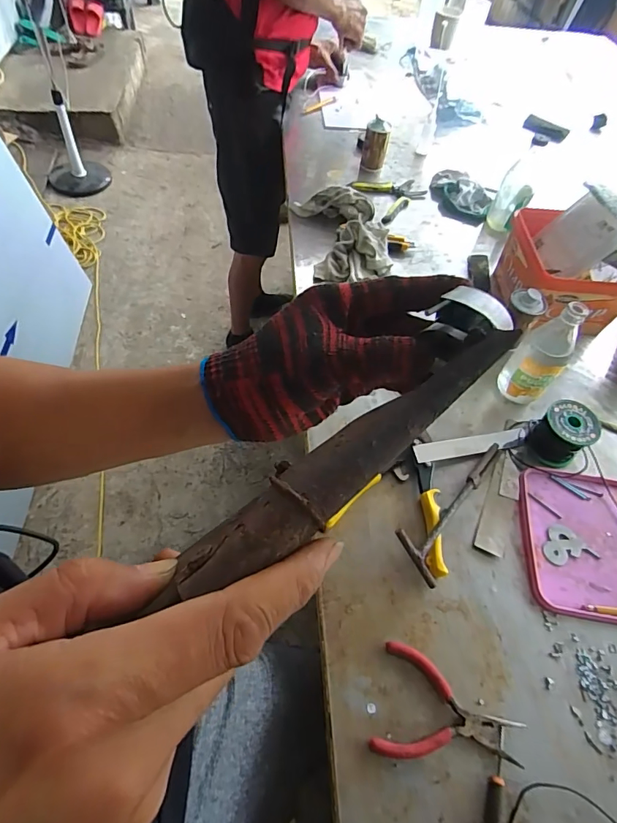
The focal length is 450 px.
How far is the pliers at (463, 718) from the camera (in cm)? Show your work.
Edge pixels: (384, 644), (523, 767)
Real size across the view ≈ 18.4 cm
Size in pixels = √((523 - 384)² + (767 - 644)²) = 186 px
Depth = focal length · real size / size in pixels = 450 · 18.4 / 186 = 44.5 cm
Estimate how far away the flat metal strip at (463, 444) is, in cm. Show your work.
Edge pixels: (414, 455), (524, 438)
Real size across the view ≈ 15.4 cm
Size in pixels = √((524 - 414)² + (455 - 438)²) = 111 px
Depth = focal length · real size / size in pixels = 450 · 15.4 / 111 = 62.4 cm
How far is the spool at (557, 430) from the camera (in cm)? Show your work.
Edge pixels: (524, 463), (592, 411)
Real size across the view ≈ 11.7 cm
Size in pixels = √((592 - 524)² + (463 - 411)²) = 86 px
Depth = focal length · real size / size in pixels = 450 · 11.7 / 86 = 61.2 cm
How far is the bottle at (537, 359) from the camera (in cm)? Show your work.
Edge pixels: (586, 306), (504, 398)
Real size across the view ≈ 17.2 cm
Size in pixels = √((586 - 504)² + (398 - 306)²) = 123 px
Depth = focal length · real size / size in pixels = 450 · 17.2 / 123 = 62.9 cm
